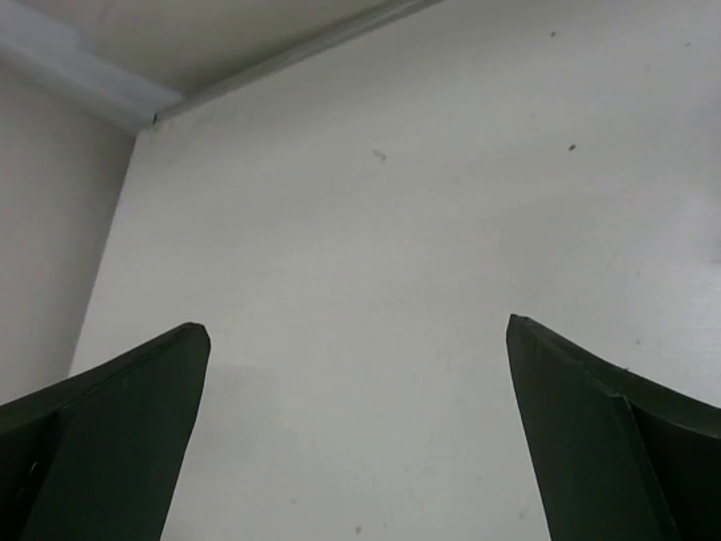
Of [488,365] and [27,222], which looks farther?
[27,222]

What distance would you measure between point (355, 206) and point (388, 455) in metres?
0.228

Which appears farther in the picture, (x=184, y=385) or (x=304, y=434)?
(x=304, y=434)

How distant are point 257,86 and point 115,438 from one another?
646mm

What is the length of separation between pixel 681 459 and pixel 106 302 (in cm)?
78.0

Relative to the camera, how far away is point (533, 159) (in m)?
0.400

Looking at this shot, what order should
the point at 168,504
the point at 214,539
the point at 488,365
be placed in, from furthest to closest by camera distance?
1. the point at 214,539
2. the point at 488,365
3. the point at 168,504

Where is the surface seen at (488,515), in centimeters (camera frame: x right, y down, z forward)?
(8.4, 16.0, 34.0)

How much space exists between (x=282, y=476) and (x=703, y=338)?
33.8 centimetres

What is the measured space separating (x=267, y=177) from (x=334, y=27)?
21.3 centimetres

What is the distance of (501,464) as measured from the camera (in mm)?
345

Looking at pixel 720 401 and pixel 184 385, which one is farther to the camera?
pixel 720 401

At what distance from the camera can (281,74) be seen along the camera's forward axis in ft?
2.140

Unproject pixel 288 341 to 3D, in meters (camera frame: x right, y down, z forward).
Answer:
(-0.068, 0.067, 0.499)

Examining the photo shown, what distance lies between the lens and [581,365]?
10.3 centimetres

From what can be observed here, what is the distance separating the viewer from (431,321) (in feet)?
1.349

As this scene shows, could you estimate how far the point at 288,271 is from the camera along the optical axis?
53.0 cm

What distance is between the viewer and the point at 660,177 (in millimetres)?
339

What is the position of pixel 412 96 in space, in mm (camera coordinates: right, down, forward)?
(51, -168, 501)

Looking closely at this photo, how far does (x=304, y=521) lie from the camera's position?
16.75 inches

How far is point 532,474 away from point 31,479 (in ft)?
1.040

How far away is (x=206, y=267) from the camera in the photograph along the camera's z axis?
617 mm

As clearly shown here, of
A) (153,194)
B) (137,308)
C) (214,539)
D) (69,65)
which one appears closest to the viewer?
(214,539)
